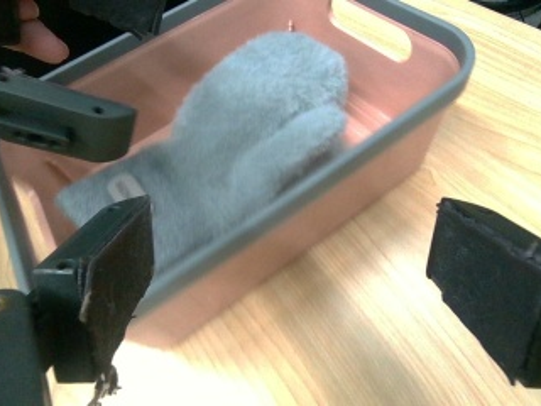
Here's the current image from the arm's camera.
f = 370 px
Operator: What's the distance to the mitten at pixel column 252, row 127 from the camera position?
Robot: 24.3 centimetres
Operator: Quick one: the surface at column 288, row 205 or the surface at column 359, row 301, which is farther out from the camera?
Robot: the surface at column 359, row 301
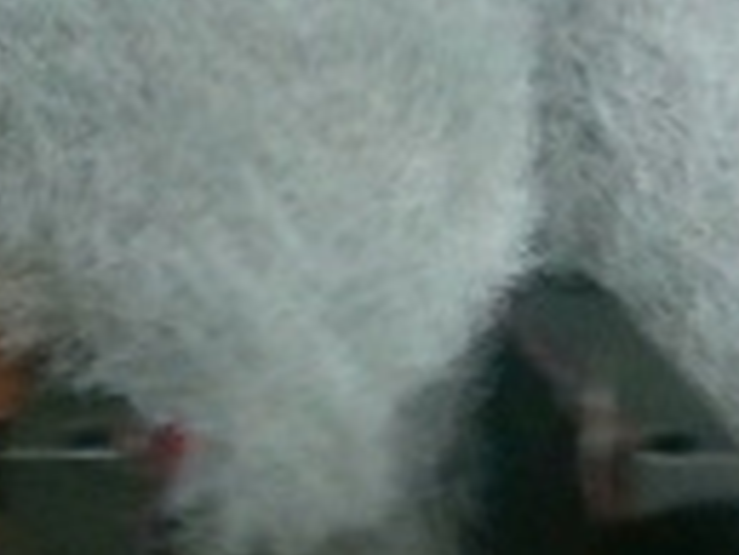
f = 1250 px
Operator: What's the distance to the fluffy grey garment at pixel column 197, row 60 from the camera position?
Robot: 8.6 centimetres
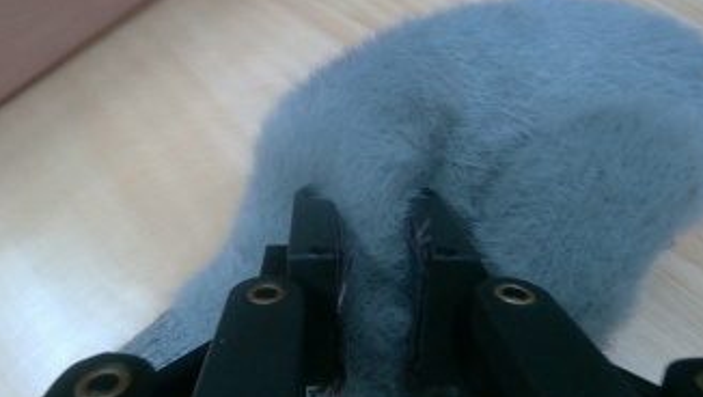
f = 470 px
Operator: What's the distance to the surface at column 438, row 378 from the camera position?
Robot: 8.2 centimetres
